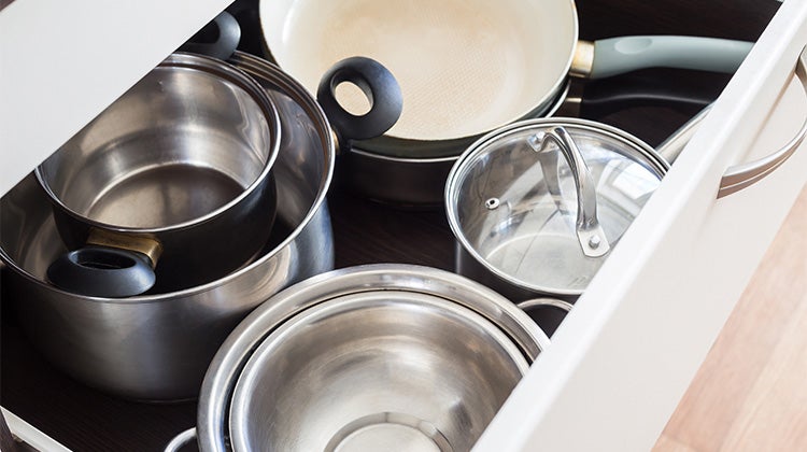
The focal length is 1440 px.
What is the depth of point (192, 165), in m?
1.11
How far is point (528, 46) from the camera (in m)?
1.20
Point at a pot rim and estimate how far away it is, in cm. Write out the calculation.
Location: (229, 205)
Endpoints: (91, 226), (264, 90)
Apparent size = √((264 - 91)² + (226 - 90)²) = 220 px
Physical size ≈ 15.8 cm
Depth = focal length · physical size / apparent size = 1440 · 15.8 / 220 = 103.4 cm
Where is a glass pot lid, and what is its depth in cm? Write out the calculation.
Location: (549, 200)
Endpoints: (454, 232), (665, 161)
Apparent size = √((665 - 454)² + (232 - 161)²) = 223 px
Physical size ≈ 16.9 cm
Depth = focal length · physical size / apparent size = 1440 · 16.9 / 223 = 109.1 cm
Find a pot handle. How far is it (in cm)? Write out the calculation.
Location: (656, 55)
Endpoints: (575, 57), (749, 51)
Apparent size = √((749 - 575)² + (57 - 51)²) = 174 px
Physical size ≈ 13.9 cm
Depth = focal length · physical size / apparent size = 1440 · 13.9 / 174 = 115.0 cm
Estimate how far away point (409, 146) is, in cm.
107.8
